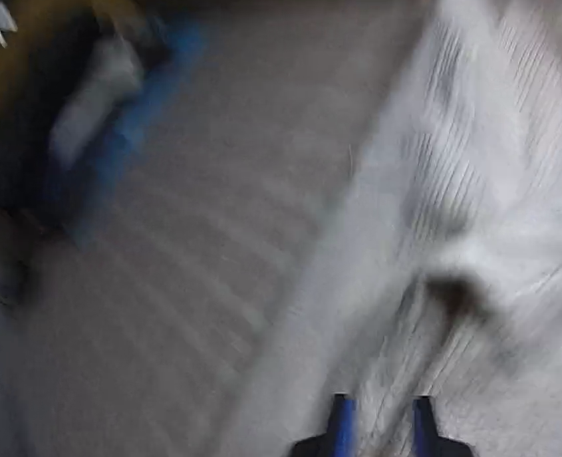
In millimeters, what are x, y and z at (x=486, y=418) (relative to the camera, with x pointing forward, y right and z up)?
(143, 85, -80)

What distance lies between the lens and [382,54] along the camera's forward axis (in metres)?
0.303

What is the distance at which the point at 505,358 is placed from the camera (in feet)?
0.486

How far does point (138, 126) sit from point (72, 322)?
247 millimetres

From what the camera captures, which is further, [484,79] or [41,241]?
[41,241]

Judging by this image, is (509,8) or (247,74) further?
(247,74)

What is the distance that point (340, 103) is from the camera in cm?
30.2

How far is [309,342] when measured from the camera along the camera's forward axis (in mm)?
219

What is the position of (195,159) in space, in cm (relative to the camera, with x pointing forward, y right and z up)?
(38.9, -8.5, 6.8)

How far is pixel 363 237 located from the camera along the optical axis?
0.225m

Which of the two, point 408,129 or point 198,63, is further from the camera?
point 198,63

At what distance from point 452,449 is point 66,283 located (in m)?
0.509

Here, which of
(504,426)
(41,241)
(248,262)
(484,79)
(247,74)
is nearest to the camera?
(504,426)

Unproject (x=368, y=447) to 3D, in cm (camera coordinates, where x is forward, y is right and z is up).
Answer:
(16.7, 3.8, -10.1)

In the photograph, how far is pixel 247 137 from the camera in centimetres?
35.2

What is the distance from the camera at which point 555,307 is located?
0.466ft

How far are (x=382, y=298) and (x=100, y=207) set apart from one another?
41.3cm

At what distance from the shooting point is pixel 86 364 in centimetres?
37.7

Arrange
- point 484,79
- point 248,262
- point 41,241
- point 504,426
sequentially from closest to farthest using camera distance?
point 504,426, point 484,79, point 248,262, point 41,241

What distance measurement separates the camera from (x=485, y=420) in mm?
143

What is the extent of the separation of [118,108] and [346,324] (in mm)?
427

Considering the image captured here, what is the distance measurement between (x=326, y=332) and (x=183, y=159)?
0.258 metres

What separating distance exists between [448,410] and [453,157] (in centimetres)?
13.1
